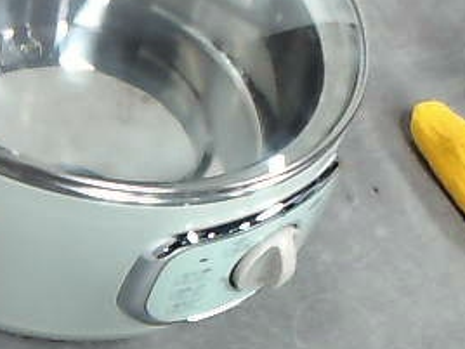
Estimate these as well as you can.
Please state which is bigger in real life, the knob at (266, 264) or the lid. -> The lid.
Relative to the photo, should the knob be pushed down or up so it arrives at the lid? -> Up.
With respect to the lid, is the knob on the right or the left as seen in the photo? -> Right.
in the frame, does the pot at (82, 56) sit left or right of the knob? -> Left.
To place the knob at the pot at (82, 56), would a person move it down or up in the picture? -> Up.
